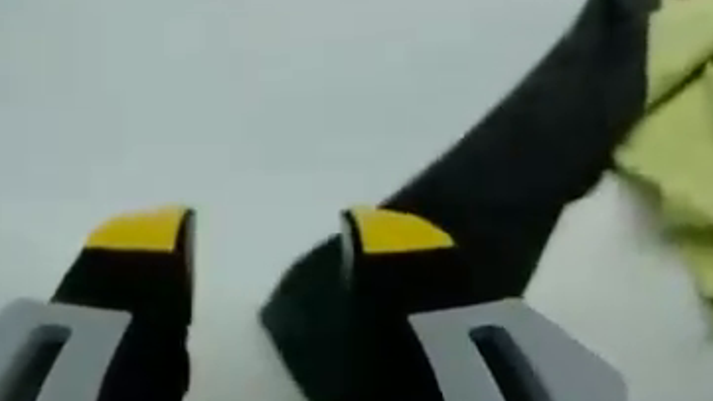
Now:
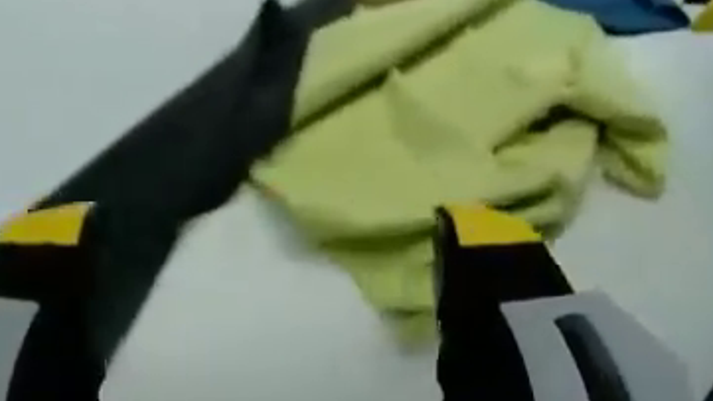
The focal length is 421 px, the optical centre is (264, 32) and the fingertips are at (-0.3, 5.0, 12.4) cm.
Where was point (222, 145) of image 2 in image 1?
[589, 124]
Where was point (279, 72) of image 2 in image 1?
[626, 53]
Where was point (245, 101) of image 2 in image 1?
[602, 80]
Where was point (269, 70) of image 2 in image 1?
[616, 50]
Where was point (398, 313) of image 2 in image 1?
out of view
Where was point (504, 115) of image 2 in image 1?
out of view
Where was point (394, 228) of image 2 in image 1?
out of view
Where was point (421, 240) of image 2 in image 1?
out of view
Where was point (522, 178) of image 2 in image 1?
out of view
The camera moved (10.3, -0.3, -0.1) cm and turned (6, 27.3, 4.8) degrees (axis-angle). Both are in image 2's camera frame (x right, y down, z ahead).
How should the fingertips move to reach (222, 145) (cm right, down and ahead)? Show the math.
In image 1: (589, 124)
Lens distortion: too large to triangulate
Depth by eye ~ 21.9 cm
Right of the camera ~ -2.3 cm
Down from the camera ~ 6.0 cm
From the fingertips = (right, down, depth) - fingertips = (-2.3, 6.0, 21.9) - (-0.3, 5.0, 12.4) = (-2.0, 1.0, 9.5) cm
Between the fingers? no
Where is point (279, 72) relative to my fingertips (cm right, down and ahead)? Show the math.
In image 1: (626, 53)
Lens distortion: too large to triangulate
Depth by eye ~ 26.3 cm
Right of the camera = (x - centre x) * depth / focal length = (279 - 264) * 26.3 / 421 = 0.9 cm
Down from the camera = (y - centre y) * depth / focal length = (72 - 32) * 26.3 / 421 = 2.5 cm
From the fingertips = (right, down, depth) - fingertips = (0.9, 2.5, 26.3) - (-0.3, 5.0, 12.4) = (1.2, -2.5, 13.9) cm
Between the fingers? no
